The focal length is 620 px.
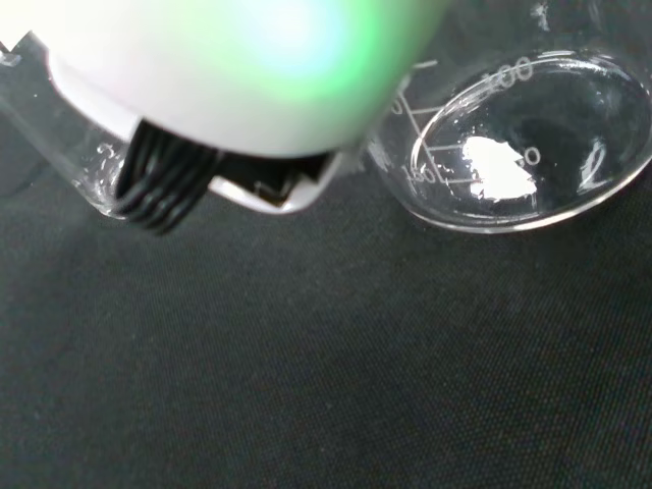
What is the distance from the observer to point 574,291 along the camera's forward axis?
0.11m

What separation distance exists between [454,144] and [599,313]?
0.06m

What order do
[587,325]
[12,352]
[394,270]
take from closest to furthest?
1. [587,325]
2. [394,270]
3. [12,352]

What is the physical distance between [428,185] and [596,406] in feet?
0.21

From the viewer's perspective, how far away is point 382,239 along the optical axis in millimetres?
142

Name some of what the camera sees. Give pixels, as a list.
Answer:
- clear glass wall (61, 143)

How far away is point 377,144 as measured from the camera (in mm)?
158

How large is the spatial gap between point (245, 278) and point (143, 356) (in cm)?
3.1

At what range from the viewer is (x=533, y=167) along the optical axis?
13.4cm

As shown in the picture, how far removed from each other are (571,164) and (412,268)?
0.04 metres

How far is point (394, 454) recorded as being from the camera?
10.5cm

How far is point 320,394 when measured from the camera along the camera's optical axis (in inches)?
4.74

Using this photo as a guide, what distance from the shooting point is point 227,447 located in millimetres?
122

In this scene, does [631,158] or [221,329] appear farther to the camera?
[221,329]

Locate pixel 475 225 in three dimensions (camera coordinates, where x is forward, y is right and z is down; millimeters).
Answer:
(132, 31, -4)

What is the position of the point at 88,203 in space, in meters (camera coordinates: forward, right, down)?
(0.224, -0.086, -0.015)

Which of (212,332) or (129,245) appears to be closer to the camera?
(212,332)

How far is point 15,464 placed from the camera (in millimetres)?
146
